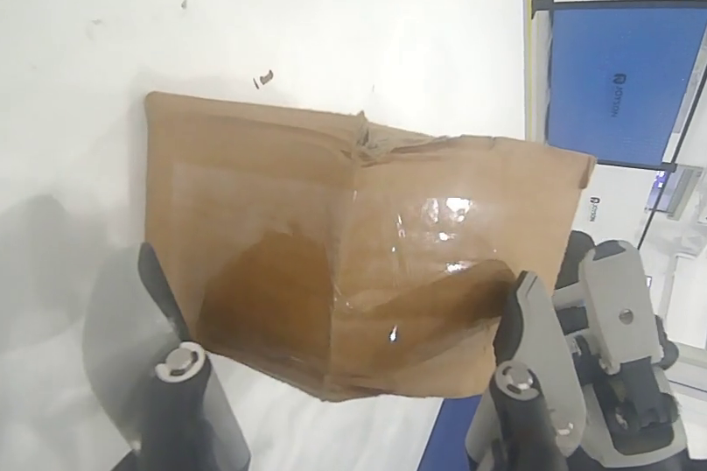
Check this for me: is the blue board at [621, 67] narrower than 40 cm? (Y/N) N
relative to the blue board at [621, 67], is the cardboard at [349, 256] down or up in the photo down
In this wrist-camera image, is the blue board at [621, 67] farther from the camera than the cardboard at [349, 256] or closer to it? farther
